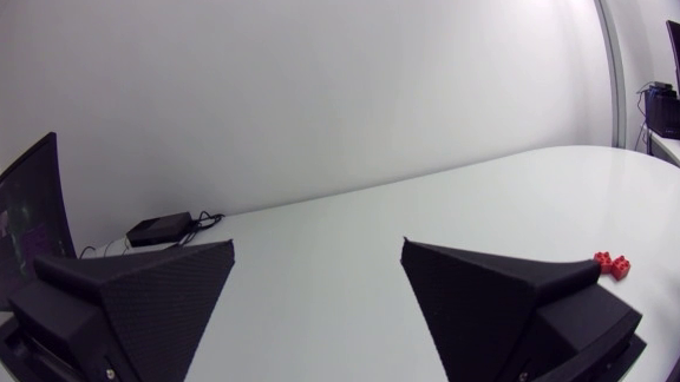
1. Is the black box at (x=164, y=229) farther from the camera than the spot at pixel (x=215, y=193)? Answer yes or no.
No
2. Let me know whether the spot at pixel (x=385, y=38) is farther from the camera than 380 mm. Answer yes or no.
Yes
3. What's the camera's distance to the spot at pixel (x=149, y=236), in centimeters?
70.0 cm from the camera.
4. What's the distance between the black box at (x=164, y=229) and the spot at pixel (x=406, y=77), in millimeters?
Somewhere around 868 mm.
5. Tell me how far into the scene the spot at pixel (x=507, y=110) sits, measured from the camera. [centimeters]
Somewhere near 76.3 cm.
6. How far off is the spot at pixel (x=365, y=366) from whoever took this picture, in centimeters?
That's 27.4 cm.
